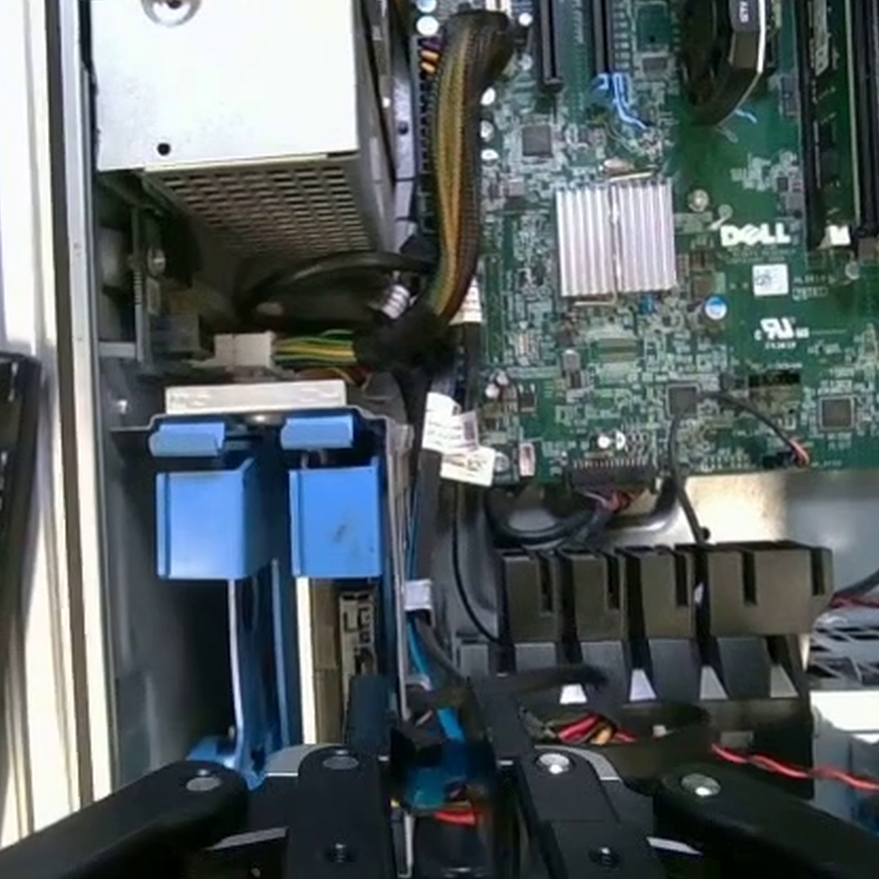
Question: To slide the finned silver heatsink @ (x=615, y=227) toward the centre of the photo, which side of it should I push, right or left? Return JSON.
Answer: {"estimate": "right"}

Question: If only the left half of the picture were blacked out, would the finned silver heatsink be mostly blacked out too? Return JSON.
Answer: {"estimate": "no"}

